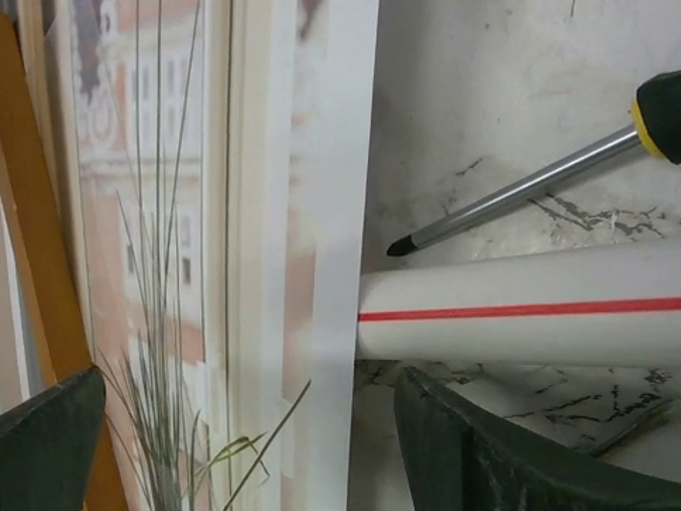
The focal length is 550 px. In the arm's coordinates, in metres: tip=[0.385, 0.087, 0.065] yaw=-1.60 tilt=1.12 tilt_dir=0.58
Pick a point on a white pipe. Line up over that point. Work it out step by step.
White pipe: pixel (632, 304)
Spot straight below the gripper: (310, 370)
Gap right in the image ≈ 0.084 m
Gap up in the image ≈ 0.020 m
Image right, in the arm's axes = (cos(yaw), sin(yaw)) = (cos(-1.60), sin(-1.60)) = (-0.029, -1.000)
Image up, in the arm's axes = (-sin(yaw), cos(yaw)) = (1.000, -0.029)
Move = gap right * image right + gap up * image up = 0.084 * (-0.029, -1.000) + 0.020 * (1.000, -0.029) = (0.018, -0.085) m
New position = tip + move = (0.385, 0.087) + (0.018, -0.085) = (0.403, 0.002) m
Length of the move = sqrt(0.018^2 + (-0.085)^2) = 0.087 m
Lined up before moving (within 0.02 m)? 0.087 >= 0.02, so no
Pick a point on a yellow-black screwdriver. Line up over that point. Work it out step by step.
Yellow-black screwdriver: pixel (673, 112)
Spot straight below the gripper: (310, 370)
Gap right in the image ≈ 0.087 m
Gap up in the image ≈ 0.057 m
Image right, in the arm's axes = (cos(yaw), sin(yaw)) = (cos(-1.60), sin(-1.60)) = (-0.029, -1.000)
Image up, in the arm's axes = (-sin(yaw), cos(yaw)) = (1.000, -0.029)
Move = gap right * image right + gap up * image up = 0.087 * (-0.029, -1.000) + 0.057 * (1.000, -0.029) = (0.054, -0.089) m
New position = tip + move = (0.385, 0.087) + (0.054, -0.089) = (0.439, -0.002) m
Length of the move = sqrt(0.054^2 + (-0.089)^2) = 0.104 m
Lined up before moving (within 0.02 m)? 0.104 >= 0.02, so no
